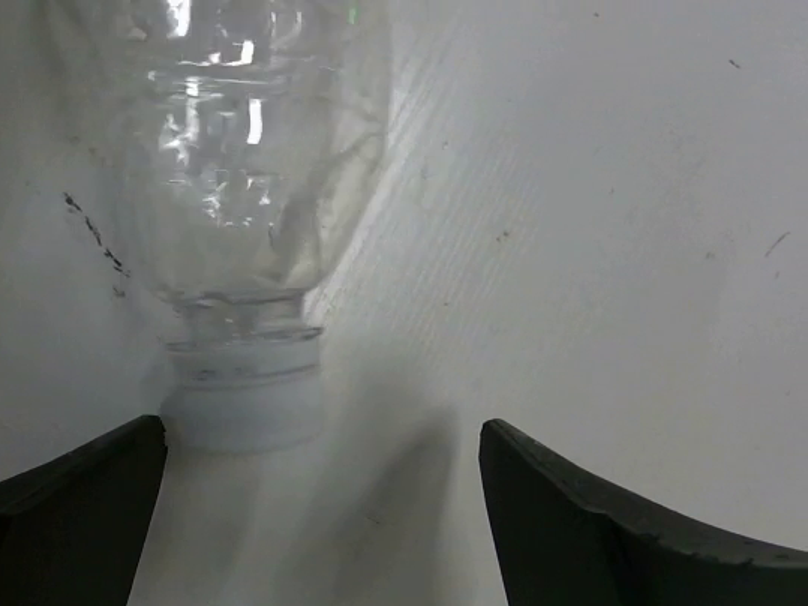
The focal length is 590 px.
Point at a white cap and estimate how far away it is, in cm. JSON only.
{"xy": [249, 396], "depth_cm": 15.5}
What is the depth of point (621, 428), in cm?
17.8
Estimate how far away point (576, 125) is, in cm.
16.7
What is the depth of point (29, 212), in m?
0.14
